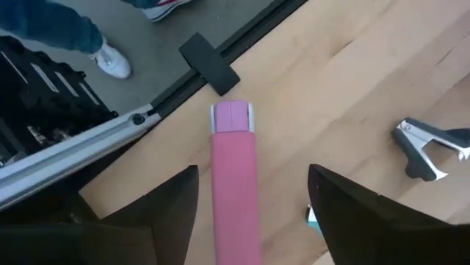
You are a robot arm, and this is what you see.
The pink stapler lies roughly 7.2 centimeters from the fingertips.
